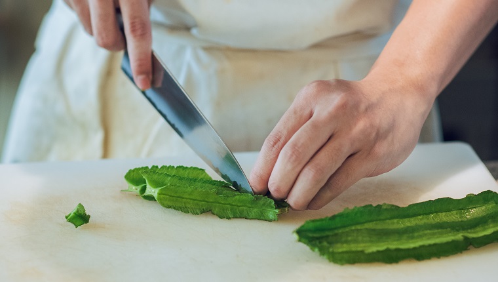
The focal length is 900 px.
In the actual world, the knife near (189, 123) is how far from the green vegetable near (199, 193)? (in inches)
3.5 in.
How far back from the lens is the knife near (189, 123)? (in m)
0.757 m.
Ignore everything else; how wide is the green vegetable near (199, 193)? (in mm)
33 mm.
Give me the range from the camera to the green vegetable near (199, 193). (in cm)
68.8 cm.
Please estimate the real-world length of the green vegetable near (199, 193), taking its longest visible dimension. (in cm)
12.7 cm.
